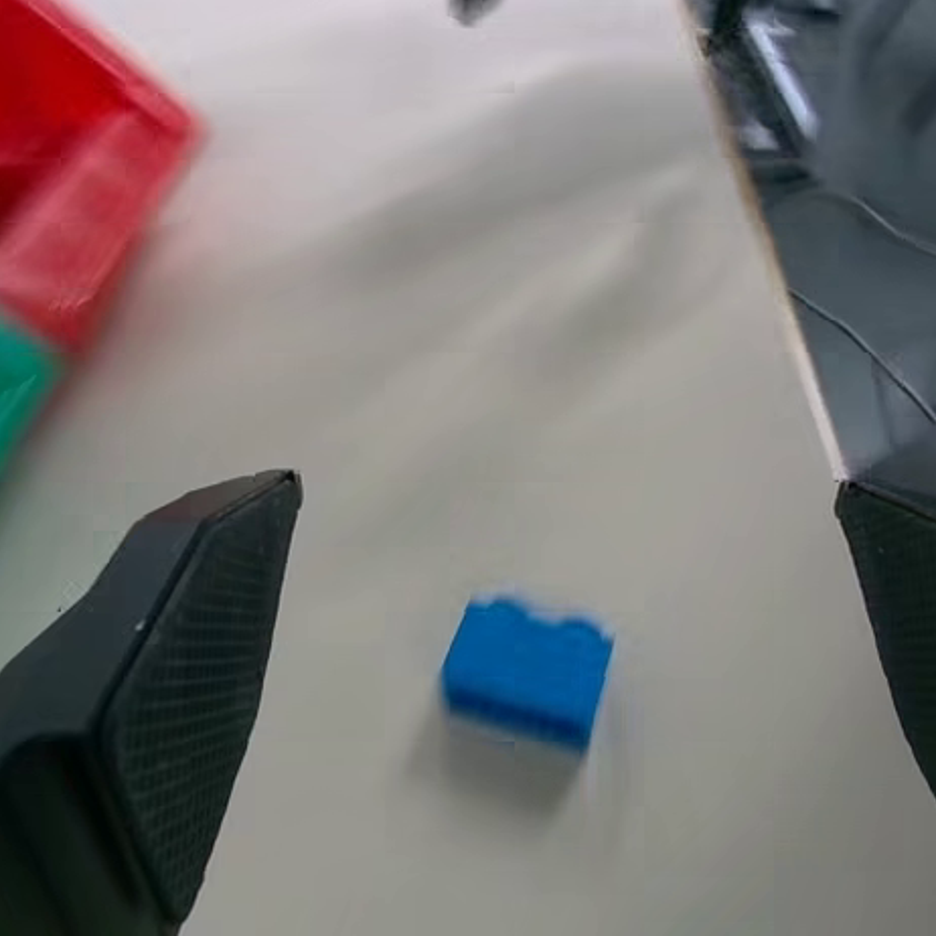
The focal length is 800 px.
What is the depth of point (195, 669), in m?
0.069
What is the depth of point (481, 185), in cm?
30.7
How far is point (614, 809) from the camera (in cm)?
14.9
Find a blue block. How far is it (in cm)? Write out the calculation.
Location: (525, 673)
Edges: (451, 646), (600, 691)
Size in pixels = sqrt((600 - 451)^2 + (691 - 646)^2) = 156 px
Physical size: about 3.2 cm
Distance = focal length * physical size / size in pixels = 800 * 3.2 / 156 = 16.4 cm
